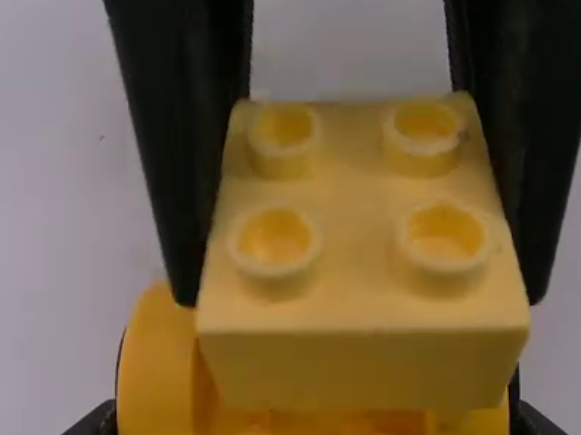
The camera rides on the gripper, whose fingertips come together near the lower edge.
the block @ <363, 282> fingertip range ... 0.05 m
